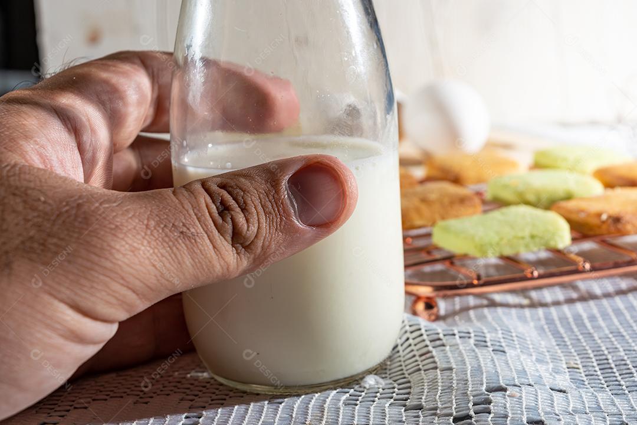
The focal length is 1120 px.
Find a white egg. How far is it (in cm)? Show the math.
Pixel: (447, 118)
Opposite edges: (405, 111), (490, 125)
Span in the image = sqrt((490 - 405)**2 + (125 - 111)**2) = 86 px
Physical span ~ 5.0 cm
Depth = focal length * physical span / span in the image = 1120 * 5.0 / 86 = 65.1 cm
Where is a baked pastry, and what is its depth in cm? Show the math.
Pixel: (503, 232)
Opposite edges: (432, 237), (568, 228)
Span in the image = sqrt((568 - 432)**2 + (237 - 228)**2) = 136 px
Physical span ~ 5.6 cm
Depth = focal length * physical span / span in the image = 1120 * 5.6 / 136 = 46.1 cm
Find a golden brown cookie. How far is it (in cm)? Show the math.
Pixel: (470, 167)
Opposite edges: (427, 169), (519, 165)
Span in the image = sqrt((519 - 427)**2 + (169 - 165)**2) = 92 px
Physical span ~ 5.1 cm
Depth = focal length * physical span / span in the image = 1120 * 5.1 / 92 = 62.1 cm
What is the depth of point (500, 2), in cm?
90.8
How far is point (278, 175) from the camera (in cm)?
31.0
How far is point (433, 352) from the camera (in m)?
0.363
